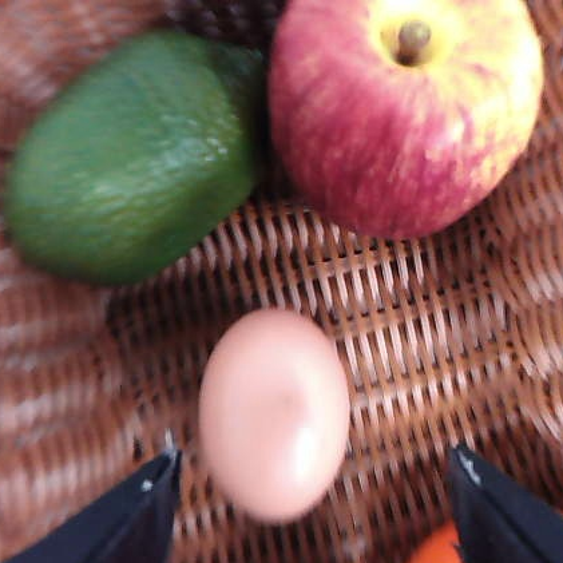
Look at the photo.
### 10 centimeters of clearance, enough for the egg near [274, 407]? (yes/no)
yes

### Estimate how far from the lens the red-yellow apple is. I need it in cm.
~13.6 centimeters

### Quick one: depth of the green fruit, in cm?
~15.2 centimeters

